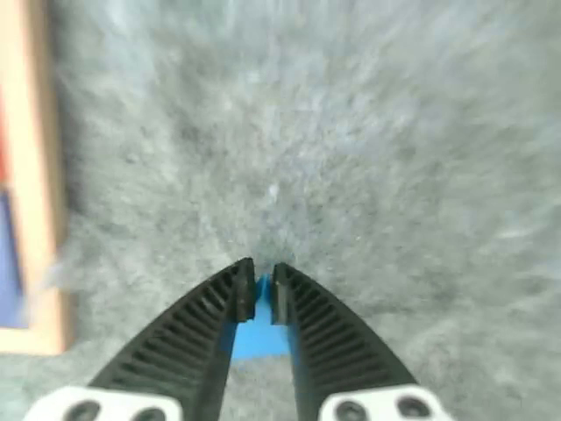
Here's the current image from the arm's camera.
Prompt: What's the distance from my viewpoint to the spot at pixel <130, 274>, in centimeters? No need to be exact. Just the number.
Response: 13

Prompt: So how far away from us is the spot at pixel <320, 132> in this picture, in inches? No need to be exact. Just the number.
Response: 5

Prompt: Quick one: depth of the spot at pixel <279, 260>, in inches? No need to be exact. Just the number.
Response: 5

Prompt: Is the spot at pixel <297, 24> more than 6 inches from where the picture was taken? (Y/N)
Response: N

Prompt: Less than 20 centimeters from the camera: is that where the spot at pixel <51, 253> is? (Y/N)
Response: Y

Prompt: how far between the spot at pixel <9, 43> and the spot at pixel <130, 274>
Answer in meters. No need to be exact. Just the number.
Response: 0.07

